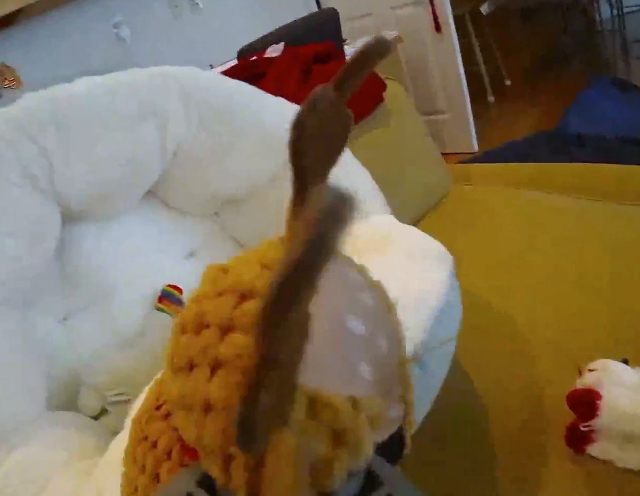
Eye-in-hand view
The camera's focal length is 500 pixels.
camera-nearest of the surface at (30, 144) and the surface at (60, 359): the surface at (30, 144)
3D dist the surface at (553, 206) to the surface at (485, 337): 31 cm
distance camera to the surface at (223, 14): 239 cm
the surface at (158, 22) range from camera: 216 cm
